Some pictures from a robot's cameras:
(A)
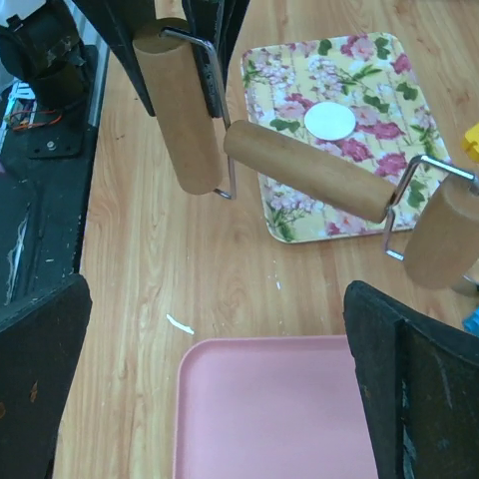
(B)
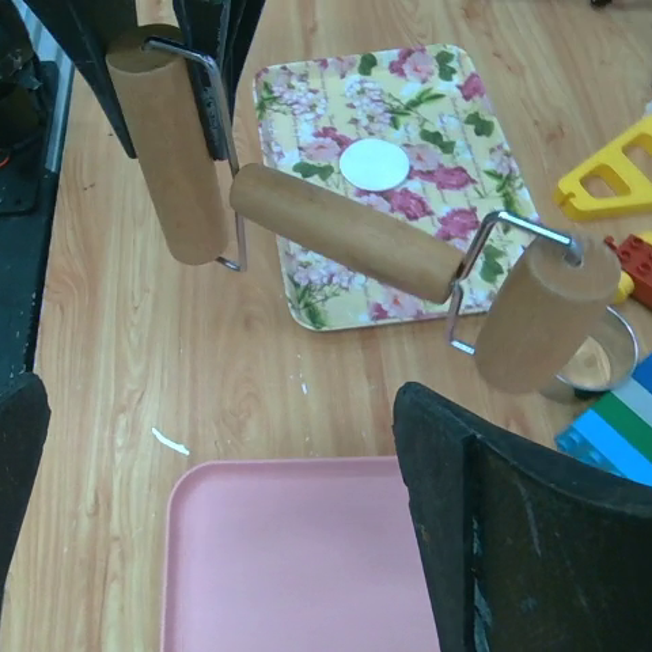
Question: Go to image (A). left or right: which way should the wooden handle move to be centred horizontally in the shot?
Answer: right

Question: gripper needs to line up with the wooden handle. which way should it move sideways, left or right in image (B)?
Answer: left

